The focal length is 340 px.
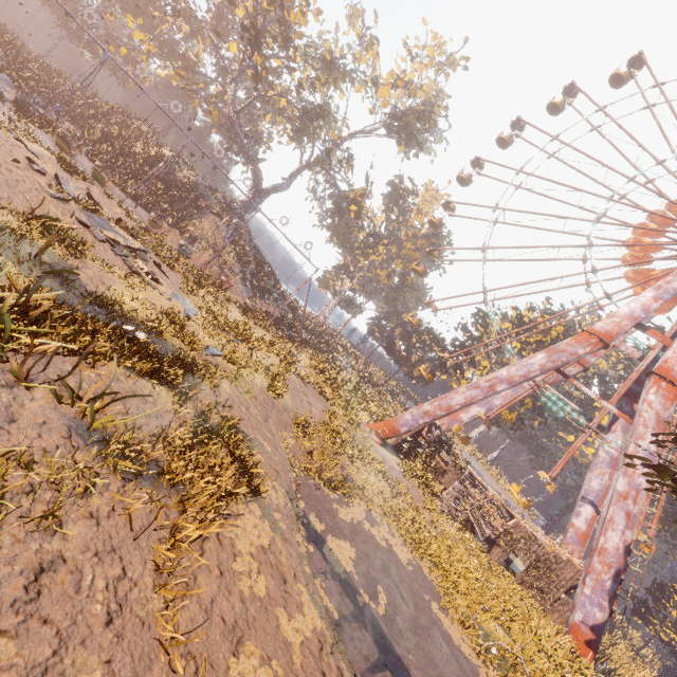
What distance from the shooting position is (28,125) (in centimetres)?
1831

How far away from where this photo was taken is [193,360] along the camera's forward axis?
32.4 ft

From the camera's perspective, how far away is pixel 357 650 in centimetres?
691

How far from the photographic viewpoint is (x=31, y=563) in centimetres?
349

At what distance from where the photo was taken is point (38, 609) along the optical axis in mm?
3258

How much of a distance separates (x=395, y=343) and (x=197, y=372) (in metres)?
40.3

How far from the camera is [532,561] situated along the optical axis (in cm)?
2083

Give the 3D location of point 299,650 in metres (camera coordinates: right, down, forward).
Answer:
(-0.60, 4.81, 5.23)

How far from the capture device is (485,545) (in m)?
23.4

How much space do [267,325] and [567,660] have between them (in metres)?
23.8

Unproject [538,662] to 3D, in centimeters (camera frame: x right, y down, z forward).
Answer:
(714, 1155, 1206)

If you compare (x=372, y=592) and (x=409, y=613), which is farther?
(x=409, y=613)

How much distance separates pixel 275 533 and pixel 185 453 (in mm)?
2465

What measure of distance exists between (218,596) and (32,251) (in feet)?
28.8

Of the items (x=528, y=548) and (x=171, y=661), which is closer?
(x=171, y=661)

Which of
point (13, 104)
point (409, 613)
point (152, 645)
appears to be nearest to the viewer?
point (152, 645)

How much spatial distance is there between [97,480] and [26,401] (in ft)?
5.61

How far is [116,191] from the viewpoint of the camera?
23766mm

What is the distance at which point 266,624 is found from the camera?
201 inches

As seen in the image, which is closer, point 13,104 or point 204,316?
point 204,316

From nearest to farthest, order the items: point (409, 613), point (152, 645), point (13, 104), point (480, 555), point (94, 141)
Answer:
point (152, 645)
point (409, 613)
point (480, 555)
point (13, 104)
point (94, 141)

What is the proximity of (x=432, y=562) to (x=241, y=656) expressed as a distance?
12.3 m

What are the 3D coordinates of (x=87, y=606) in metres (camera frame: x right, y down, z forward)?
(-2.65, 2.83, 3.57)
